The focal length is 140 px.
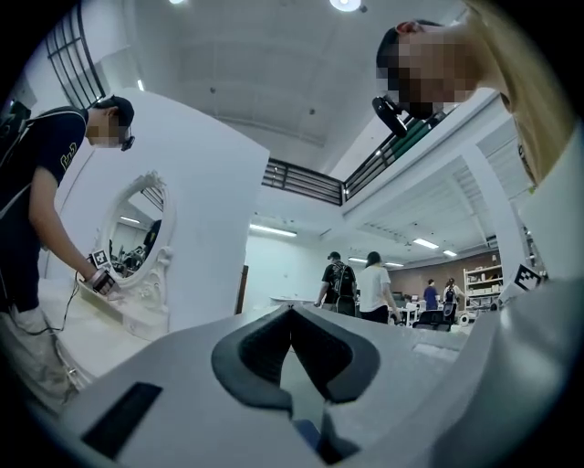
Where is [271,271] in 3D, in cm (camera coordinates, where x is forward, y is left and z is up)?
(359.5, 54.8, -100.4)

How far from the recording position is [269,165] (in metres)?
3.112

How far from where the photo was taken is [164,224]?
1.942ft

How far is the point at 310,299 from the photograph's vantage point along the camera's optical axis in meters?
3.651

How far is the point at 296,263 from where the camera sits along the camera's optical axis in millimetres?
3887

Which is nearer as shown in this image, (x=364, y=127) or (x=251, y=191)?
(x=251, y=191)

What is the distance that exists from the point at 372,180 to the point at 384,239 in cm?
250.4

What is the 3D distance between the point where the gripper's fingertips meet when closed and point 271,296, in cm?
341.1

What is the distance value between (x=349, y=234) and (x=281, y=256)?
2062mm

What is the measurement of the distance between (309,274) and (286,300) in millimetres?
1186

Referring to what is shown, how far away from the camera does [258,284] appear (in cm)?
337.1

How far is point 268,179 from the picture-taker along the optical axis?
2970 millimetres

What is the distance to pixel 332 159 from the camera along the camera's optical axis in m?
4.863

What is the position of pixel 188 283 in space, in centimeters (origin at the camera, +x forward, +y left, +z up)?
(60.2, 54.3, -25.9)

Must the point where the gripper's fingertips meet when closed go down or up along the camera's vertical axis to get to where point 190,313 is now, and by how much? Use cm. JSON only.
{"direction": "down", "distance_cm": 35.2}

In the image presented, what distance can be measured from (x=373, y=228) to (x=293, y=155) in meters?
4.517

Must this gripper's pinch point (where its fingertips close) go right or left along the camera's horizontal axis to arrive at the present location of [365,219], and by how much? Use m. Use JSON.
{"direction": "right", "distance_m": 1.469}

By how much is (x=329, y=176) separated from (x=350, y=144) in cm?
153.8

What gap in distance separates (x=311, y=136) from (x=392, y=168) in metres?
4.056

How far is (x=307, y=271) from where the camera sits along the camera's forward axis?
390.6 cm

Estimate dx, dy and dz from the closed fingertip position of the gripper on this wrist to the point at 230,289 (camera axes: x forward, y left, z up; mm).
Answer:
(581, 345, -248)

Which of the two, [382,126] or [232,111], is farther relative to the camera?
[232,111]

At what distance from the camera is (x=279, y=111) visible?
3806mm

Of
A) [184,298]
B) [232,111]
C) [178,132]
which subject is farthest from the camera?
[232,111]

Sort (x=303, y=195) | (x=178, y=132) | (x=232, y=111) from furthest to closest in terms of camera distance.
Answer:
1. (x=232, y=111)
2. (x=303, y=195)
3. (x=178, y=132)

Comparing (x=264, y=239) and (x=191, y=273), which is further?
(x=264, y=239)

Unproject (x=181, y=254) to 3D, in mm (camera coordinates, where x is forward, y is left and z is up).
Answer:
(626, 600, -109)
